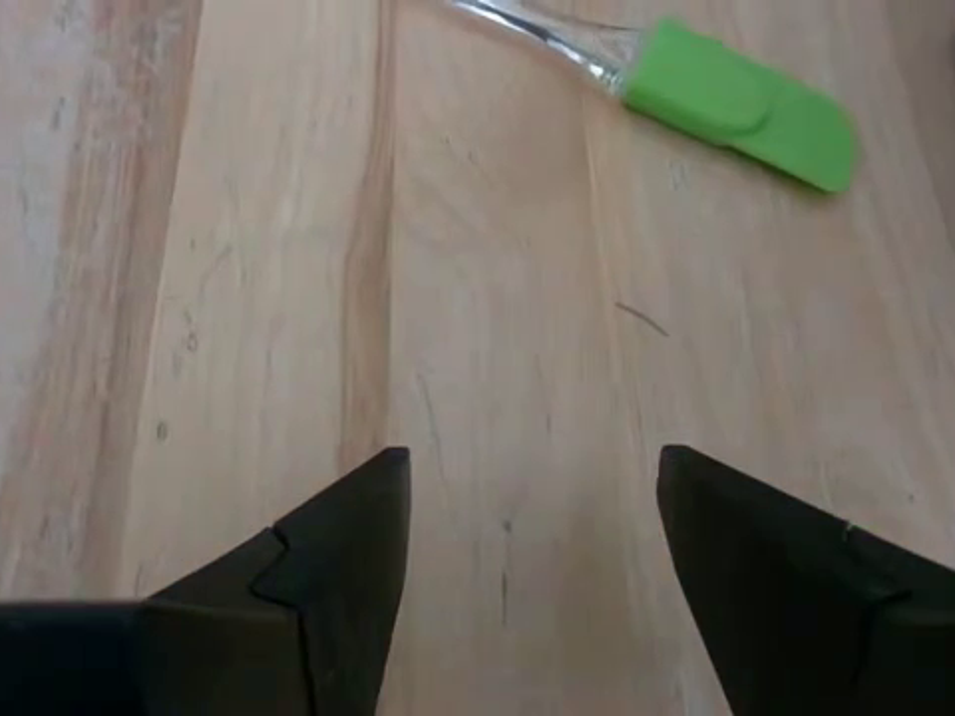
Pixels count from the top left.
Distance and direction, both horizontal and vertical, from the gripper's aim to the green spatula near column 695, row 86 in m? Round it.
right by 0.05 and up by 0.06

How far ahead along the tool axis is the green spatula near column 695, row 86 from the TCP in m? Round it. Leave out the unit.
0.08

